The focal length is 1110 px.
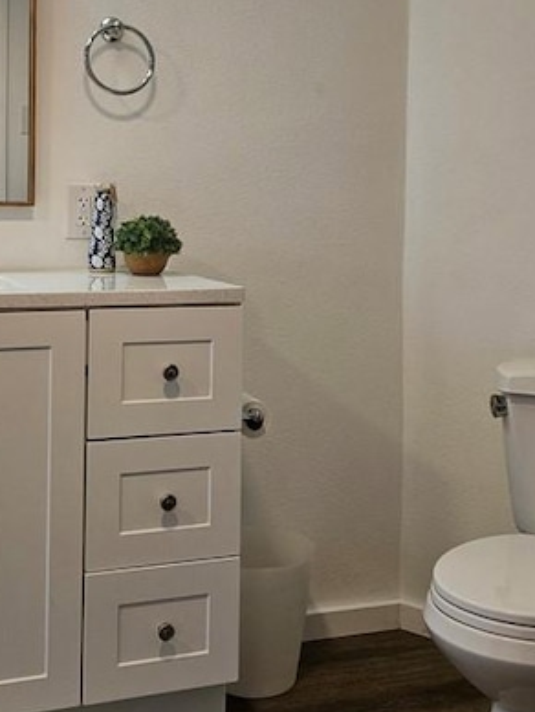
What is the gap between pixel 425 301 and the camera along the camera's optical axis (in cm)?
295

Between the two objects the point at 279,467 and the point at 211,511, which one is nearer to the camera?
the point at 211,511

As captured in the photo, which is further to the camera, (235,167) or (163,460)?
(235,167)

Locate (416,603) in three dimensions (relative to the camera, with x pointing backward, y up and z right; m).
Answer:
(-3.05, -0.65, 0.39)

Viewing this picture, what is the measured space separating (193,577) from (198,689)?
0.25 meters

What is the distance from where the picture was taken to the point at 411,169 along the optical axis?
9.71 ft

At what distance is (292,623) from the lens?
8.56 feet

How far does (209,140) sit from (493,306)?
2.70 feet

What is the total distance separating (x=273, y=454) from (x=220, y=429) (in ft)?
1.95

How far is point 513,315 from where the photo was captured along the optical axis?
2.76 meters

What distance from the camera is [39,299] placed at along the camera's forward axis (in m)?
2.12

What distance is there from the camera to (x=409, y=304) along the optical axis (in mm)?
2997

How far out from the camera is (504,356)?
2.79 meters

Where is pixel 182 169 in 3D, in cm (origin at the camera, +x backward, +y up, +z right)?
(-272, 46, -21)

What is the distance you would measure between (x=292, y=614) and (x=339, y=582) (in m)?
0.44

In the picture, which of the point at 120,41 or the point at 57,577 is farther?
the point at 120,41

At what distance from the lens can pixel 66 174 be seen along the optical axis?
2.61 metres

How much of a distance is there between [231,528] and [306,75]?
3.89 feet

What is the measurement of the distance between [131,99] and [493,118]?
902mm

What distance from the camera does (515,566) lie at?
6.97ft

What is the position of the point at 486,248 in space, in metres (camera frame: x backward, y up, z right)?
(-2.80, 0.27, 0.55)
